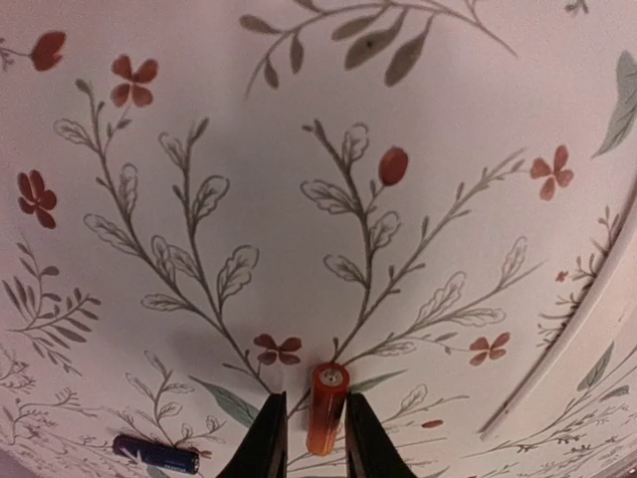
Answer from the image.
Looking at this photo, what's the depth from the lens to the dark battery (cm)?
12.2 cm
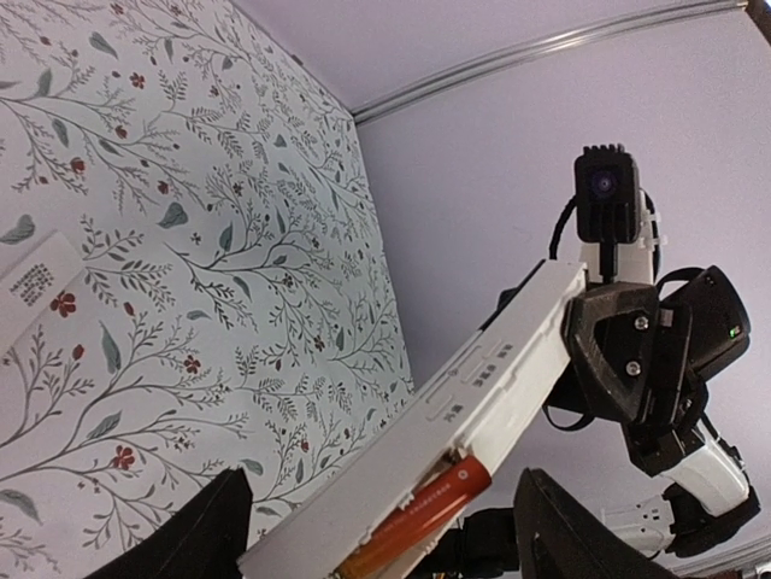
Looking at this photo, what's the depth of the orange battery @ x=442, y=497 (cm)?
8.7 cm
